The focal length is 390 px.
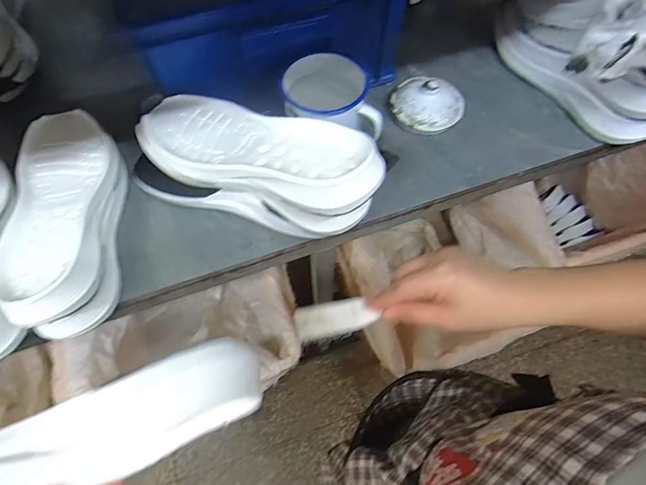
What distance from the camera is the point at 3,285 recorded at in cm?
38.0

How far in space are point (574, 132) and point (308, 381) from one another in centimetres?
106.2

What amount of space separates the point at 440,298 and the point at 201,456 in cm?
118.6

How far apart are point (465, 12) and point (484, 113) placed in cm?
22.6

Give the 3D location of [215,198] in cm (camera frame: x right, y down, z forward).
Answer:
(-13.0, -5.3, 47.9)

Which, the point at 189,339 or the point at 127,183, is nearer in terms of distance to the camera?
the point at 127,183

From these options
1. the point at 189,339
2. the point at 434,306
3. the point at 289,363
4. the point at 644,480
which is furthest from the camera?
the point at 189,339

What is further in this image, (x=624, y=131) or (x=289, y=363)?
(x=289, y=363)

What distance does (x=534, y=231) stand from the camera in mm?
938

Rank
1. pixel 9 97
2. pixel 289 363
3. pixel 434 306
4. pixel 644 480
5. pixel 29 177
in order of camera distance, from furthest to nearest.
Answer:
1. pixel 289 363
2. pixel 9 97
3. pixel 29 177
4. pixel 434 306
5. pixel 644 480

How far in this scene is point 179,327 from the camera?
3.646 feet

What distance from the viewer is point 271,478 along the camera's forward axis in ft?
3.925

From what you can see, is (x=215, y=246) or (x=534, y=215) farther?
(x=534, y=215)

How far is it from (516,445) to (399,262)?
95.0 cm

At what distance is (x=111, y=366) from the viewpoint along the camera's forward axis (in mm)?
839

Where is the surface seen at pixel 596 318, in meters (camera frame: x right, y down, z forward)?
(0.224, 0.062, 0.318)

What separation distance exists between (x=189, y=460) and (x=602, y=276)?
1277mm

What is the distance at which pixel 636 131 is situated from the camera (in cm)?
52.0

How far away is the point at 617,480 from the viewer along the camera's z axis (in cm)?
17.8

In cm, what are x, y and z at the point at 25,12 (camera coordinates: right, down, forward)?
(-50.1, -38.7, 66.5)

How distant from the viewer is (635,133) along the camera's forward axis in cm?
52.0

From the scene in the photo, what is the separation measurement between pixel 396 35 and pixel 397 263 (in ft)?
2.427

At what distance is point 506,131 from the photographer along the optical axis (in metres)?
0.565
